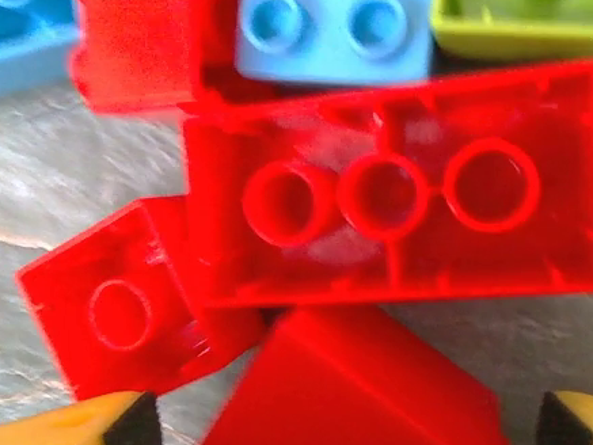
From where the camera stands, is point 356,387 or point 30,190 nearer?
point 356,387

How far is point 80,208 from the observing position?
0.125 m

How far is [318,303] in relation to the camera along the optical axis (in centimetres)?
8.5

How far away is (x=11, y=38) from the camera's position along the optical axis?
108 millimetres

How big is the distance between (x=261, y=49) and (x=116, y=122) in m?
0.051

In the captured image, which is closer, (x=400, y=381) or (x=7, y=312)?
(x=400, y=381)

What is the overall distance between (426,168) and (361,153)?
0.037 ft

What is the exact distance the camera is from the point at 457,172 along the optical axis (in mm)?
75

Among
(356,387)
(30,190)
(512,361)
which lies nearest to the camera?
(356,387)

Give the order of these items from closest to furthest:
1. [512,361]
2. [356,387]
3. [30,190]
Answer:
1. [356,387]
2. [512,361]
3. [30,190]

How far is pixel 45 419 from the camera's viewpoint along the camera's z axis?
8.3 centimetres

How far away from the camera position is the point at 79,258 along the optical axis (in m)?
0.104

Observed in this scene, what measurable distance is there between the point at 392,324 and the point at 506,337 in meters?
0.021

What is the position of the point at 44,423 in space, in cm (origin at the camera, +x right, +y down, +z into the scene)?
(-3.6, 2.9, 8.0)

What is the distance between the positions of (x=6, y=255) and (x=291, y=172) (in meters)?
0.086

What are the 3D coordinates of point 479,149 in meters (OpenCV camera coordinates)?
(0.026, -0.010, 0.073)

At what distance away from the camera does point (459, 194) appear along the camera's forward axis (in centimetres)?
7.9

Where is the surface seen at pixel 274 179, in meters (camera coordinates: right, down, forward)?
(-0.003, -0.007, 0.085)

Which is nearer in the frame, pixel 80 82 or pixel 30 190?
pixel 80 82

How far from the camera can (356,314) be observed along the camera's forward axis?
0.301 ft

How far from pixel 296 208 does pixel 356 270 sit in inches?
0.56

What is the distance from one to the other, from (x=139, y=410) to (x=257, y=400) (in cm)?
2.2

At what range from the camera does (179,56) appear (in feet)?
0.257
